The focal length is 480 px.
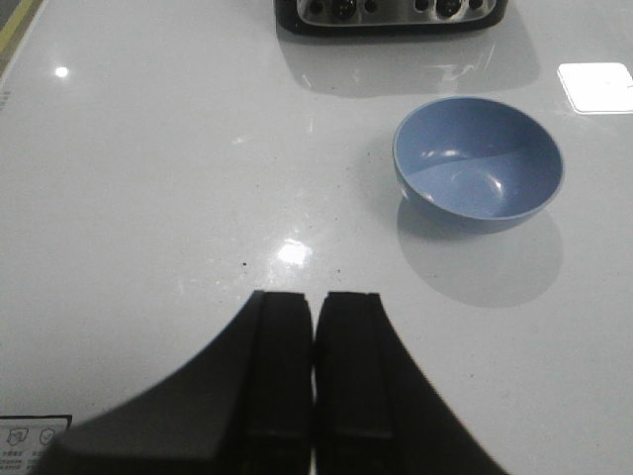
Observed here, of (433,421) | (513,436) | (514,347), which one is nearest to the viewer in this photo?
(433,421)

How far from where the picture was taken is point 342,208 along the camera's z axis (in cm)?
43.3

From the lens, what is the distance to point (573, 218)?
1.388ft

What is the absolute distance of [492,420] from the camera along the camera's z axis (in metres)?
0.328

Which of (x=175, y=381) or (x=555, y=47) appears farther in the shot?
(x=555, y=47)

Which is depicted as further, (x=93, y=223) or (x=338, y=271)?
(x=93, y=223)

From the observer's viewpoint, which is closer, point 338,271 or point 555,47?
point 338,271

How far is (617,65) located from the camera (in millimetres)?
537

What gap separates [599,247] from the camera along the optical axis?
405 mm

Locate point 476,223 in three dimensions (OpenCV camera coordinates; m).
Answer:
(0.118, 0.006, 0.361)

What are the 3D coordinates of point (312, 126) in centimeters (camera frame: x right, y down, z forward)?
(-0.5, -9.1, 49.3)

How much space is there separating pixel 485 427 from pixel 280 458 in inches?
11.77

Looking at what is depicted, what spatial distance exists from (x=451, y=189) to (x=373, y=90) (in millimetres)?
152

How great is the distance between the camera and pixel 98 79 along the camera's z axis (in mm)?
541

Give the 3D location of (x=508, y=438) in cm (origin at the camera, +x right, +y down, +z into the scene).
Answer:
(12.6, 14.6, 32.1)

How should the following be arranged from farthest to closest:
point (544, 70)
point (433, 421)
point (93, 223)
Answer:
point (544, 70), point (93, 223), point (433, 421)

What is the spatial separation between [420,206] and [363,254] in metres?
0.063

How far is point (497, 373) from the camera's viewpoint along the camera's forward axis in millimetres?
346

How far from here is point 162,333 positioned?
1.203 feet

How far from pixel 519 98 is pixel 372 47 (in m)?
0.174

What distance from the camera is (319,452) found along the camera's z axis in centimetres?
7.5

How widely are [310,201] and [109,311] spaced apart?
187 millimetres
